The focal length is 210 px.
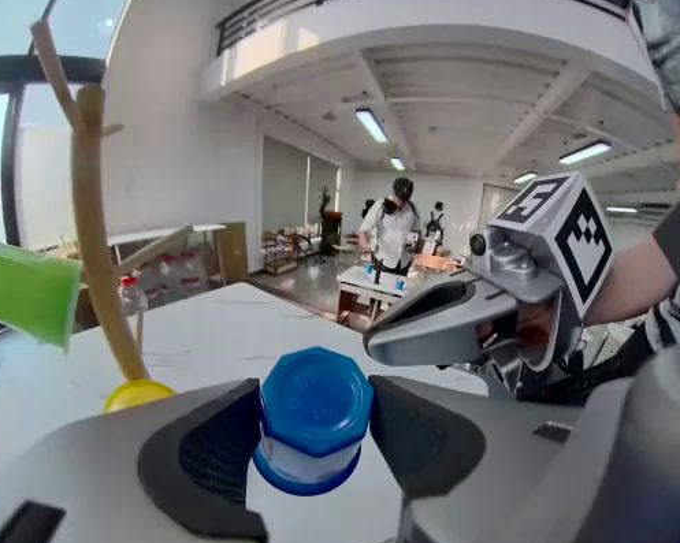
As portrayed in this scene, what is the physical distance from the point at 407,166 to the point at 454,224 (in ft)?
6.673

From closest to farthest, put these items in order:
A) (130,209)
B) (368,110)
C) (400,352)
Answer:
(400,352)
(130,209)
(368,110)

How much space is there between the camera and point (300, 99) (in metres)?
2.481

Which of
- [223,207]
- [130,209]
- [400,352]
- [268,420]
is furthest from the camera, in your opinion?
[223,207]

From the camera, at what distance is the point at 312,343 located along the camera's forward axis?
1.300 ft

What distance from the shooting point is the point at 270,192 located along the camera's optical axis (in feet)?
11.688

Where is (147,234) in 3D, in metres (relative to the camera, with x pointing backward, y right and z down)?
(-1.462, -1.833, -0.366)

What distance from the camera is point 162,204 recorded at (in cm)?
178.7

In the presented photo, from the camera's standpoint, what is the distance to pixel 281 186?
3797 mm

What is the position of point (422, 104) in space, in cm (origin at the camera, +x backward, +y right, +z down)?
(-237.2, 121.1, -232.0)

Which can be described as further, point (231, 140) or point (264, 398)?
point (231, 140)

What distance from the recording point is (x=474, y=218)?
503.3 cm

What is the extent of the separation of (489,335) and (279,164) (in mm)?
4278

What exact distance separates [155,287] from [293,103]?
3186mm

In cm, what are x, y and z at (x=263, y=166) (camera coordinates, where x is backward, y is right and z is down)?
(-323.7, -131.2, -187.7)

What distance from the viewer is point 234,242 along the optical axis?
2.849 metres

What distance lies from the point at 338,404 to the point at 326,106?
370.6 cm

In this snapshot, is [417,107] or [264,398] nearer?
[264,398]

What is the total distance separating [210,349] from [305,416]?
35.3 cm

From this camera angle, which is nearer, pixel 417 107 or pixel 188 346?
pixel 188 346

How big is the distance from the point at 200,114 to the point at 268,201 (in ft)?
6.265

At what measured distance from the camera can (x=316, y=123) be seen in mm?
3445

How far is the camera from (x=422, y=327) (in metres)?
0.134
